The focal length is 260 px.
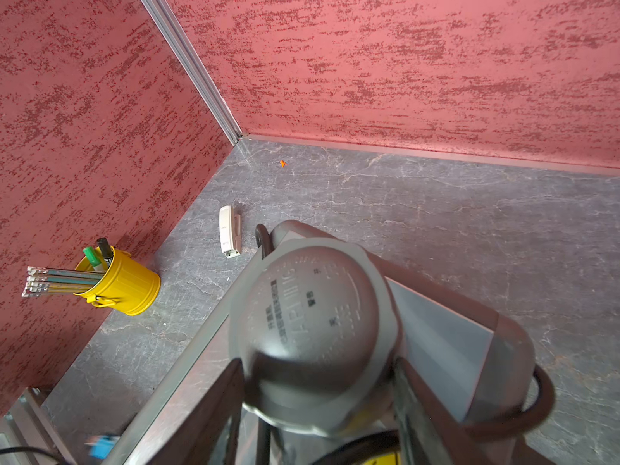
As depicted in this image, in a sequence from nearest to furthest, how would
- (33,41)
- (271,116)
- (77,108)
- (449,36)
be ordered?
1. (449,36)
2. (33,41)
3. (77,108)
4. (271,116)

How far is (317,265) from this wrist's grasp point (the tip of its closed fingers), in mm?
38

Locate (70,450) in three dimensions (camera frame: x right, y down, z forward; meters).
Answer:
(-0.398, 0.338, 0.447)

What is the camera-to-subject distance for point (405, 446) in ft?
0.28

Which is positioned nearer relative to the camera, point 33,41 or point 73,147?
point 33,41

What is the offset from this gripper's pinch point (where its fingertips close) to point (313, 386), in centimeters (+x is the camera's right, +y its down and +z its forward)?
(-0.1, -0.4, -1.3)

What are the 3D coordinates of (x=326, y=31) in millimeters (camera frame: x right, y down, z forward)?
(30, -333, 458)

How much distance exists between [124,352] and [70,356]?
192mm

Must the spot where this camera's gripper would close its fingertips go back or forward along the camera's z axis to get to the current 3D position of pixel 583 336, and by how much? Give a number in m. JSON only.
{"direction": "forward", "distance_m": 0.223}

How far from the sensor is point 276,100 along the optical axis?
0.65 m

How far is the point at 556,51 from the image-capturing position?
342mm

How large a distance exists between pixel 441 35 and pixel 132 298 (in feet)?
2.27

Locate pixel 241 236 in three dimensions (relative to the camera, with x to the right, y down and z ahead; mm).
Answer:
(-149, 8, 578)

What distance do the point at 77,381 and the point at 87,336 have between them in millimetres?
128

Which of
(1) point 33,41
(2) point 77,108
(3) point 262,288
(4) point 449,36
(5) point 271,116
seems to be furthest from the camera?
(5) point 271,116

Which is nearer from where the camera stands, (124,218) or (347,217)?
(347,217)

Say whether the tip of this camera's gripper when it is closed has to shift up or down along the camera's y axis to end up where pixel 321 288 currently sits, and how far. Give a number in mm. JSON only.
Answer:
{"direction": "up", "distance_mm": 30}

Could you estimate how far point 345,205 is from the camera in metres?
0.54

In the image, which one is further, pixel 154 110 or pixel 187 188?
pixel 187 188

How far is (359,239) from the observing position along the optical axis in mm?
485

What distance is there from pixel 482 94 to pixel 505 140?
102 millimetres

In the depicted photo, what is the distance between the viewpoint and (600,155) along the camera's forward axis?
1.382 ft

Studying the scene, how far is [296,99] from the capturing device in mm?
617

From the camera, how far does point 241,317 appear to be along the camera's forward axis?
10.2cm

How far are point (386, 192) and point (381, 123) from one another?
0.15m

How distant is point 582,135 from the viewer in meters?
0.41

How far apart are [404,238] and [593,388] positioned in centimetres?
27.6
